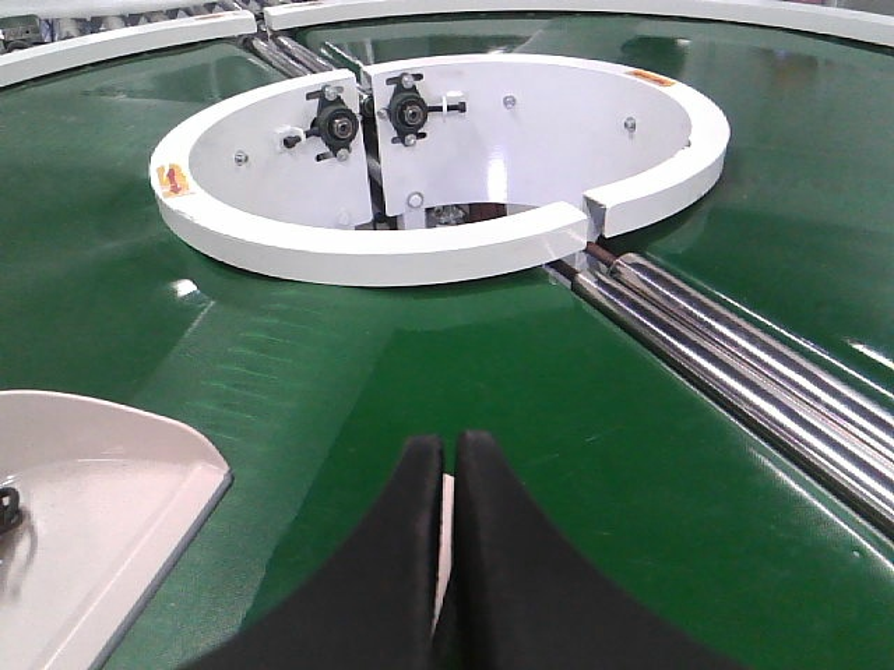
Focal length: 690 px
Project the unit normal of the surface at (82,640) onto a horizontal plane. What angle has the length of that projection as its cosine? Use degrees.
About 88 deg
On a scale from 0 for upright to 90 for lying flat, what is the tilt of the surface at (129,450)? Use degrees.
About 17 deg
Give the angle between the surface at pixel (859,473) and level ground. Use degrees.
About 0 deg
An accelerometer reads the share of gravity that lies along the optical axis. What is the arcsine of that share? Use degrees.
About 36 deg
